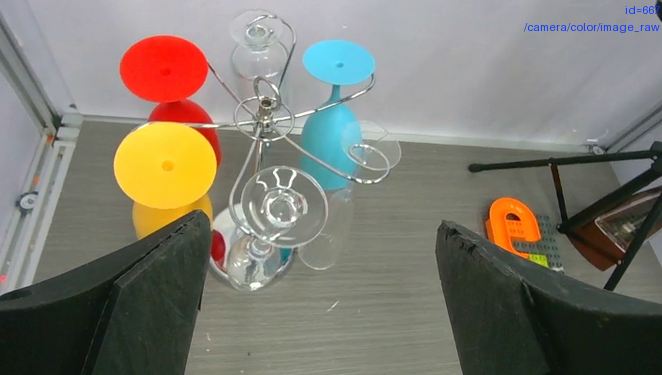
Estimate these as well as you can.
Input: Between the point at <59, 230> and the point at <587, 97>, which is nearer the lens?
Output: The point at <59, 230>, by the look of it.
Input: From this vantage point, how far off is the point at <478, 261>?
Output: Estimated at 10.7 cm.
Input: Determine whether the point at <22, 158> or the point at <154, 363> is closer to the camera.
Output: The point at <154, 363>, it seems.
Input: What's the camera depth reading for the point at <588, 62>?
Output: Close to 71.7 cm.
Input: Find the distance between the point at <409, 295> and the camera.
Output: 66.7 cm from the camera.
